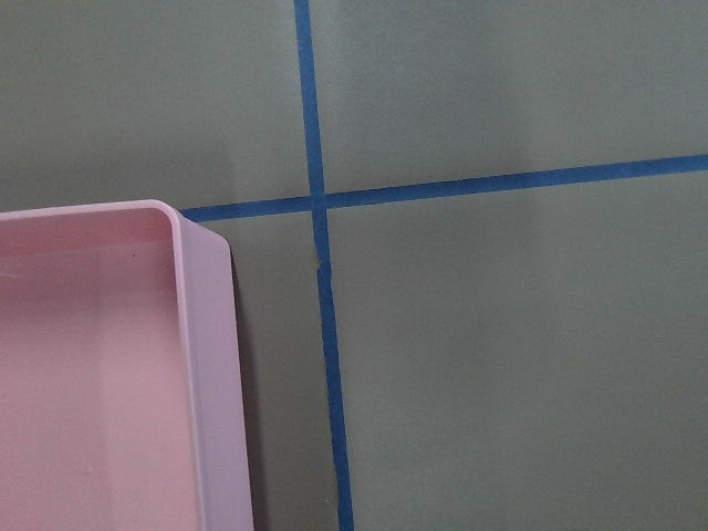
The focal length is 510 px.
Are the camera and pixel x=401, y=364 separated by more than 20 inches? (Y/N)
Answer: N
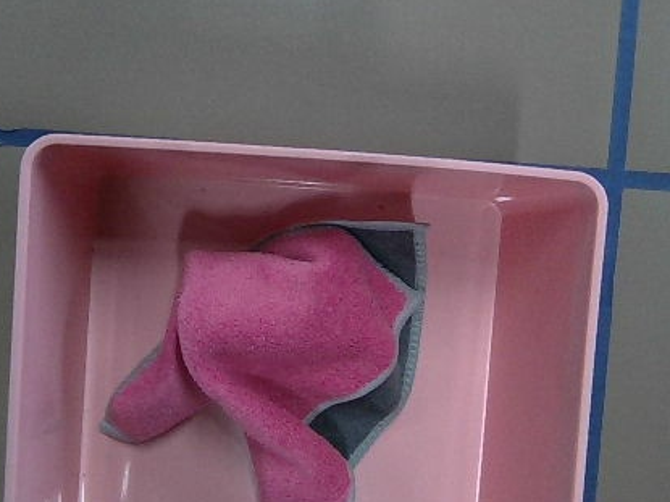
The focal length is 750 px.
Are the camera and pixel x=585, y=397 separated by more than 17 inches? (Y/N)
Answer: N
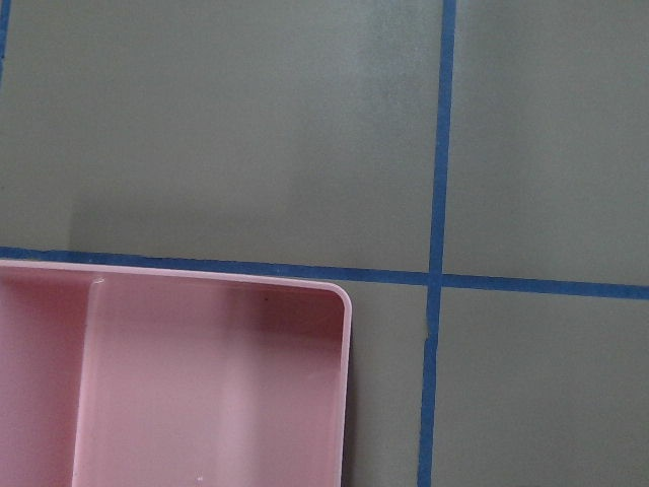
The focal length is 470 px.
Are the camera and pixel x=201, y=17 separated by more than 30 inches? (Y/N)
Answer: N
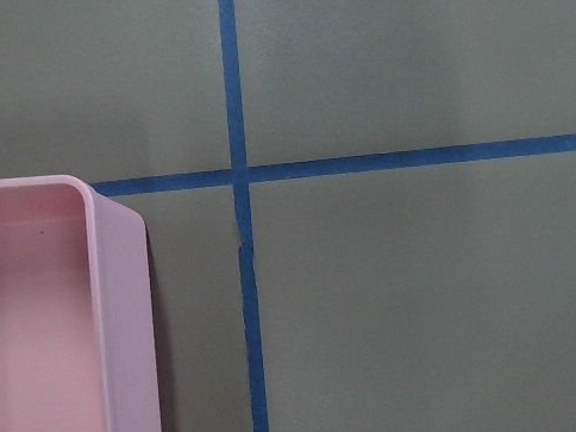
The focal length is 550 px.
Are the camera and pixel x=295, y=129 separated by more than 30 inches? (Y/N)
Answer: N
